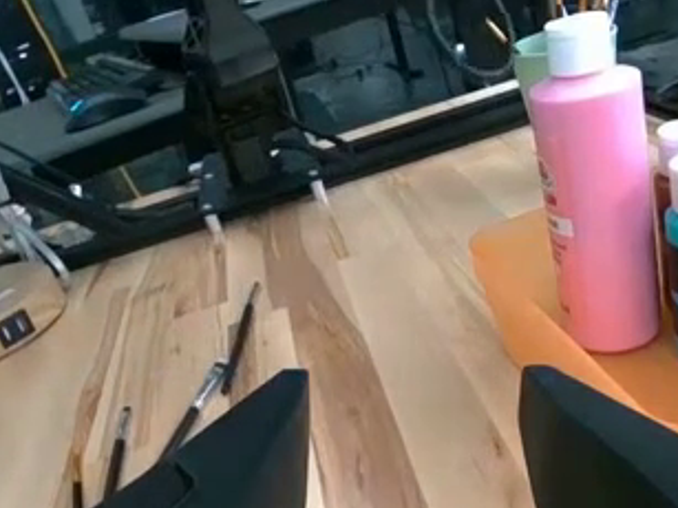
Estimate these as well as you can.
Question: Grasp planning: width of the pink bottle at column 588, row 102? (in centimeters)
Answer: About 4.2 centimeters across.

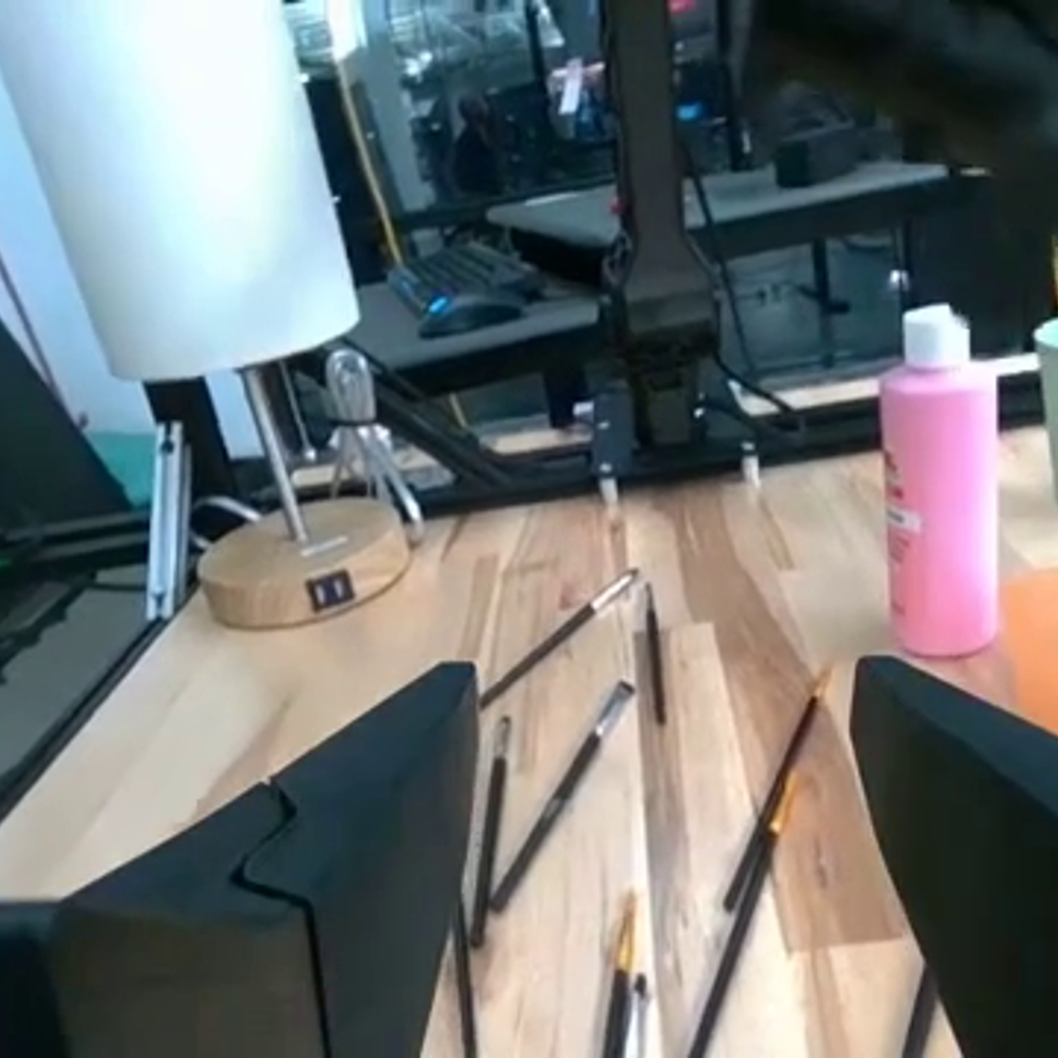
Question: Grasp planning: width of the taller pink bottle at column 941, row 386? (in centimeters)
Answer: About 4.7 centimeters across.

